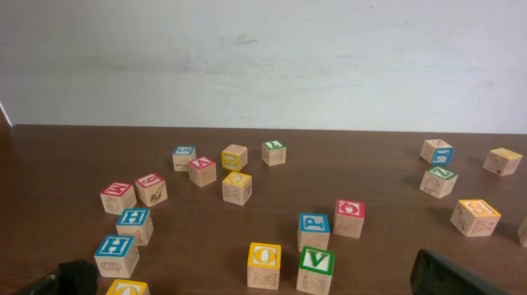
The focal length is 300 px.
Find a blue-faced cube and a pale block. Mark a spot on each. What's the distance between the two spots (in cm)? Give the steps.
Blue-faced cube: pixel (117, 254), depth ≈ 28.5 cm
Pale block: pixel (117, 196), depth ≈ 37.0 cm
Difference in the image plane ≈ 5.9 cm
Depth difference = 37.0 − 28.5 = 8.5 cm
Straight-line distance = √(difference in the image plane² + depth difference²) = √(5.9² + 8.5²) = 10.3 cm
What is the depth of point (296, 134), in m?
0.60
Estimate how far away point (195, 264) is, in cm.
31.3
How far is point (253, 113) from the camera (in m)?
0.62
